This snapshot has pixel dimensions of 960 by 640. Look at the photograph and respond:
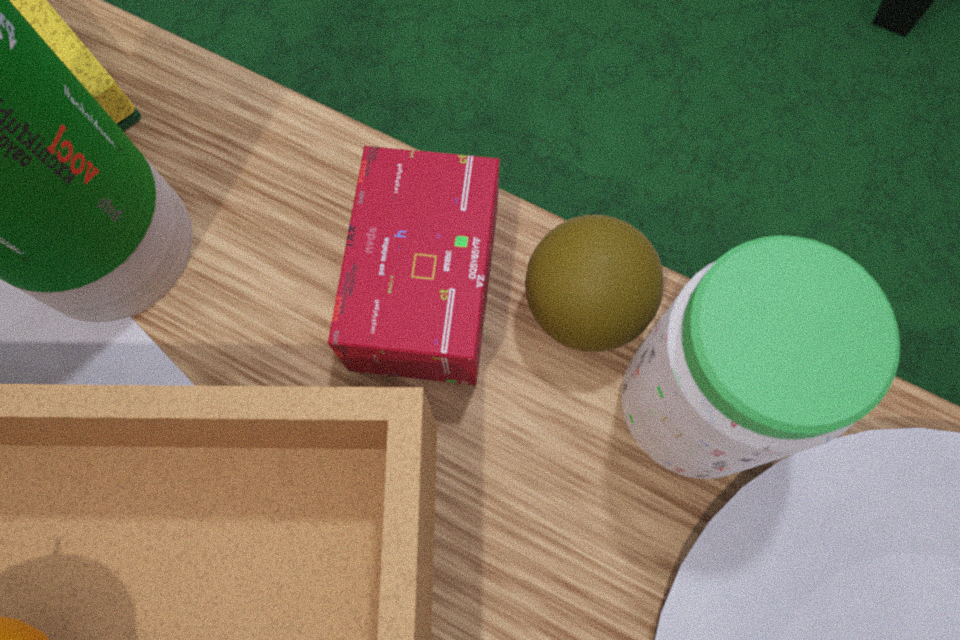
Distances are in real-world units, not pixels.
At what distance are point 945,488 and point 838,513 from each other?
4.5cm

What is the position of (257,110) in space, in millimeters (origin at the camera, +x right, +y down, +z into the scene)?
(-110, -104, 366)

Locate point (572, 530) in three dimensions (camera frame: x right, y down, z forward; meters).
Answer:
(0.038, 0.087, 0.304)

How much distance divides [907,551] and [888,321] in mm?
134

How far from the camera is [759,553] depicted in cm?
28.9

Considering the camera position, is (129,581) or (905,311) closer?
(129,581)

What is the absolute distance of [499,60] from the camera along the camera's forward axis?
4.219ft

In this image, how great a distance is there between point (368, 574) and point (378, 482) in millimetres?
36

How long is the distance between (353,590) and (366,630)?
16mm

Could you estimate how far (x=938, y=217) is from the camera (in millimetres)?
1188

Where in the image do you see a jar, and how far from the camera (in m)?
(761, 359), 0.211 m

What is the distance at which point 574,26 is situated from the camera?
1.31 meters

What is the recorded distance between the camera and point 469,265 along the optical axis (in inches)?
11.38

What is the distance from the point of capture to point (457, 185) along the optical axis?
11.80 inches

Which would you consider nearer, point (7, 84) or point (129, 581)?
point (7, 84)

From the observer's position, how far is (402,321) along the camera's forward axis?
282mm

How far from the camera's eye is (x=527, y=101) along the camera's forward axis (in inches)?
49.63

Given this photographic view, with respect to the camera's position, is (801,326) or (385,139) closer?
(801,326)

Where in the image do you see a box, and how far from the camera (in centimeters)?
(417, 265), 28.9 centimeters
